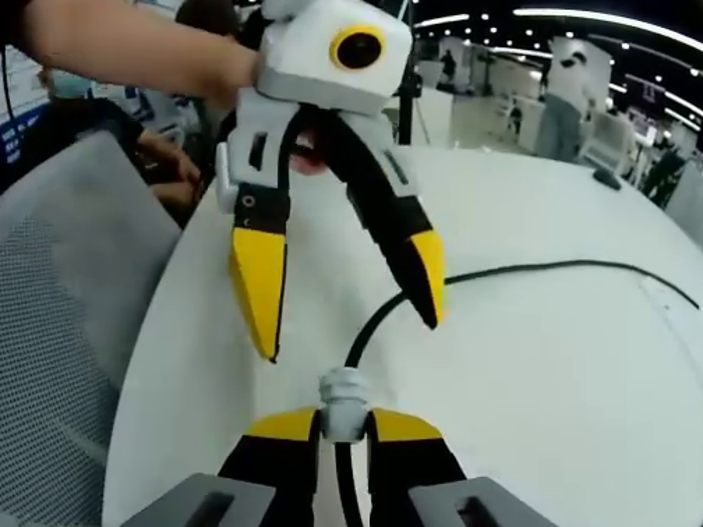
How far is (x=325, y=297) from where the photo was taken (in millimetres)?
241

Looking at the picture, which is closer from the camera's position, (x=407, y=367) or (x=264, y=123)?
(x=264, y=123)

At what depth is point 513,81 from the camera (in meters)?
4.008

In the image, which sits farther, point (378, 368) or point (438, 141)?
point (438, 141)

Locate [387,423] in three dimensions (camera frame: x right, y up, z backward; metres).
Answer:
(0.013, -0.056, -0.092)

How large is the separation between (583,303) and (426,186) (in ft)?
0.910

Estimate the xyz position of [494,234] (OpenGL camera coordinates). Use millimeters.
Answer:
(172, 34, -326)

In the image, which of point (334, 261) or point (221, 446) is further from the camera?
point (334, 261)

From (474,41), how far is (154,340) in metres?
6.388

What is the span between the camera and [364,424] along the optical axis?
0.104 metres

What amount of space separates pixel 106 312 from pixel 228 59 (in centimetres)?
22.9

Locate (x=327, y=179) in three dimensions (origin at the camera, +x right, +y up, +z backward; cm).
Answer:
(-3.6, 12.9, -43.7)

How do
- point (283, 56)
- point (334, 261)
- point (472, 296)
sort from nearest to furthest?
point (283, 56), point (472, 296), point (334, 261)

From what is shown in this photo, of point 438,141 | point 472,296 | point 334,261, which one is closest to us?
point 472,296

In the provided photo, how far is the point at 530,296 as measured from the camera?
0.245 meters

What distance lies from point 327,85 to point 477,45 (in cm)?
626.4

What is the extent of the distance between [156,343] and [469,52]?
20.747 ft

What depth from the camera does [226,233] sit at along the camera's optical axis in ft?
1.029

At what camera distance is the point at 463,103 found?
15.067 ft

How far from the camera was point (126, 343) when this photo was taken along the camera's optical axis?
0.193 metres

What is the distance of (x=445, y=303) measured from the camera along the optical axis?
0.783 feet

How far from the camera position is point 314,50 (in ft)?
0.380
